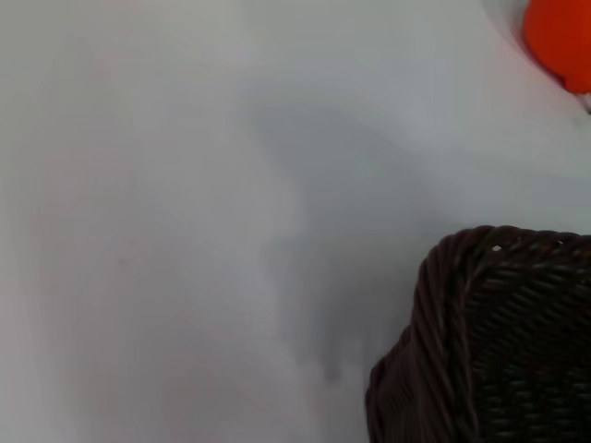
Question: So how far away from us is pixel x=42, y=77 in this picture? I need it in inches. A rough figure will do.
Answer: 12 in.

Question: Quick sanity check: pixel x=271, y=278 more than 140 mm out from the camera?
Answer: Yes.

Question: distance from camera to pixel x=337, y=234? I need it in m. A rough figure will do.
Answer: 0.31 m.

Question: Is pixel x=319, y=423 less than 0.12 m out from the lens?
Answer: No.

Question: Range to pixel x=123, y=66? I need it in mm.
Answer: 326 mm.

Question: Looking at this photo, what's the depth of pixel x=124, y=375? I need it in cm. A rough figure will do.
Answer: 25 cm.

